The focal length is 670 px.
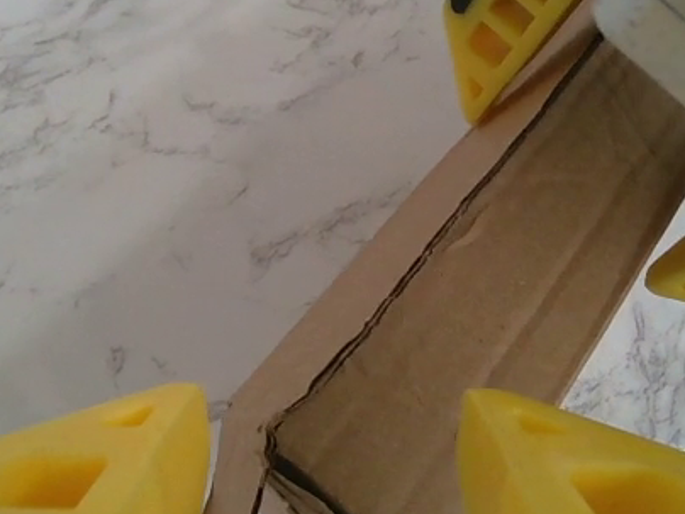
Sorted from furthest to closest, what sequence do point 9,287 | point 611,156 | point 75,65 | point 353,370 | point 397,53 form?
point 397,53
point 75,65
point 9,287
point 611,156
point 353,370

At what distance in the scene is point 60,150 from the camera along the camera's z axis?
1.175 ft

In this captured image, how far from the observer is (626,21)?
0.09m

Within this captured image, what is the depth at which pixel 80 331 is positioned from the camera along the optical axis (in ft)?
1.05

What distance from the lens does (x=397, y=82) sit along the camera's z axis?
400 millimetres

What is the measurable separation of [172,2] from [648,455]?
40.8 centimetres

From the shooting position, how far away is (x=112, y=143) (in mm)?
363

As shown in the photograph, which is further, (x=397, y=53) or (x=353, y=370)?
(x=397, y=53)

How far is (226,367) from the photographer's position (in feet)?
1.05

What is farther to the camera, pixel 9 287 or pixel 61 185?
pixel 61 185

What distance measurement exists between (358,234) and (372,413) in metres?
0.20

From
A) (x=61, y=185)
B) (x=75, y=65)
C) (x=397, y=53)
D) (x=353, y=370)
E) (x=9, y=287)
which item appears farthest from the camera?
(x=397, y=53)

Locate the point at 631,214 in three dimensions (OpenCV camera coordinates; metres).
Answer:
(0.080, -0.012, 0.185)

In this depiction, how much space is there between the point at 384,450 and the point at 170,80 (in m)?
0.29

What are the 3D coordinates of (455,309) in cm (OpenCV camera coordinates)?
(2.9, 1.3, 17.4)

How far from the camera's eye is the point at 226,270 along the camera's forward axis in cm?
33.9

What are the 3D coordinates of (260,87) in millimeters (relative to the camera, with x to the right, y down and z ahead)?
(-49, -101, 389)

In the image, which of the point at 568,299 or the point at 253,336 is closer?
the point at 568,299

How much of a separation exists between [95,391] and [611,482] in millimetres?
278

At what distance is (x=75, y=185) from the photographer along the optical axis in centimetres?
35.0

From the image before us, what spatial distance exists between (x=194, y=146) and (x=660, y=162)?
25.3 centimetres

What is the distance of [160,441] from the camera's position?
0.244ft

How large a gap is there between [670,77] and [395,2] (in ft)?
1.21
